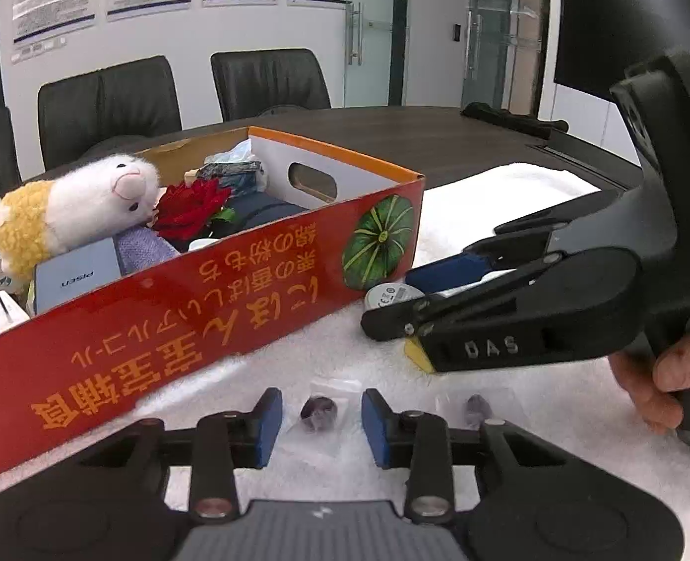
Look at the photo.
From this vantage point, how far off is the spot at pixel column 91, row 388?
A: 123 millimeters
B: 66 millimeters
A

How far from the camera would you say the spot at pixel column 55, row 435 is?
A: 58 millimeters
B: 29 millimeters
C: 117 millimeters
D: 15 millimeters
C

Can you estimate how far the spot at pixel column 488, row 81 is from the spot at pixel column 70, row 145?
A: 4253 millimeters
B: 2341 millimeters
A

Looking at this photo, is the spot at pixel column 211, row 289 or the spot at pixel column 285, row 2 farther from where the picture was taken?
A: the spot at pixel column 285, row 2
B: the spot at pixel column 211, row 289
A

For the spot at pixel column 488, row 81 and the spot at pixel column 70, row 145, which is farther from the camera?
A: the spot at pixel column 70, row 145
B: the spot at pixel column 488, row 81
B

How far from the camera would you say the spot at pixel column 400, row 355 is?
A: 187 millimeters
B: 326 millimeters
A

